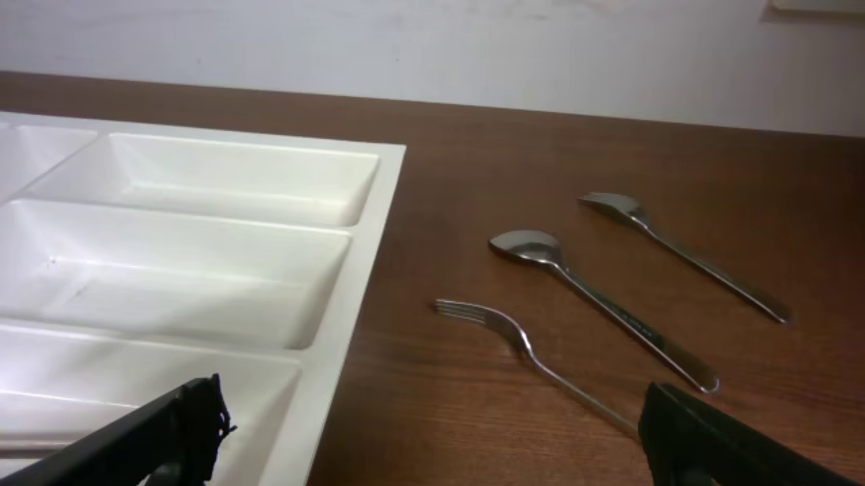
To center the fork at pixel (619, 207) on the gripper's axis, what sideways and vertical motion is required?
right 17.2 cm / down 6.6 cm
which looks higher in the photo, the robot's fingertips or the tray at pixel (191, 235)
the tray at pixel (191, 235)
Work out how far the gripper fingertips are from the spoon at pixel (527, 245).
27.4 cm
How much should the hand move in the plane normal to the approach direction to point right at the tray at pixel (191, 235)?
left 16.9 cm / down 5.3 cm
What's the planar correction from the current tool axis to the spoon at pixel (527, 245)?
right 7.8 cm / down 7.9 cm
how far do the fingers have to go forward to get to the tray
20.8 cm
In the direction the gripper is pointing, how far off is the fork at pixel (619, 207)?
30.6 cm
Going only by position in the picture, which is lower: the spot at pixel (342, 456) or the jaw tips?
the spot at pixel (342, 456)
